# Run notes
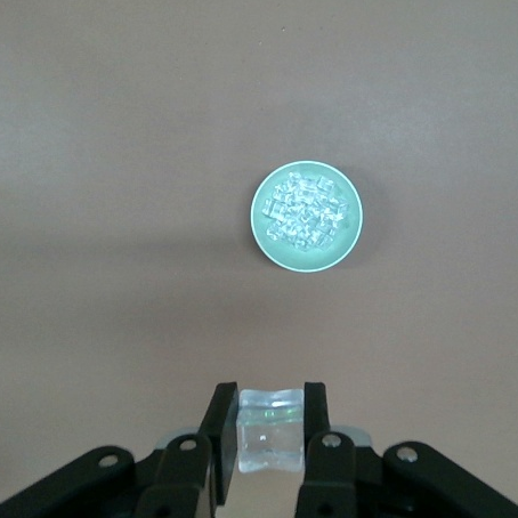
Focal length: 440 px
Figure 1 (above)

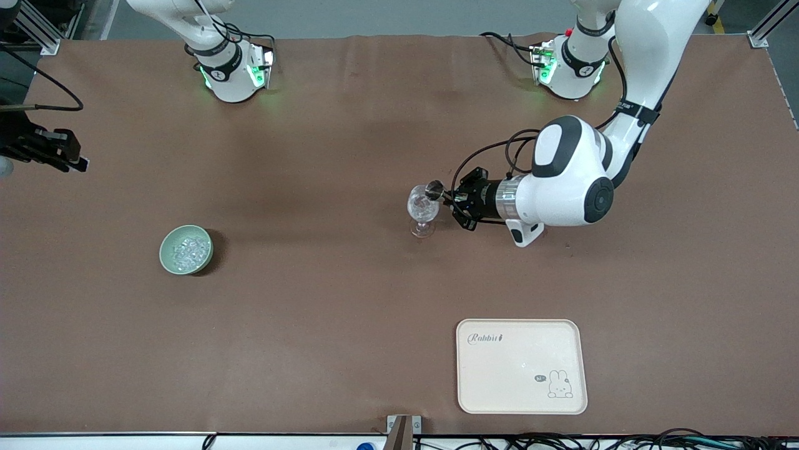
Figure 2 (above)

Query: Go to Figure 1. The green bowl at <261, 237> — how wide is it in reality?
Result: My estimate is 138 mm.
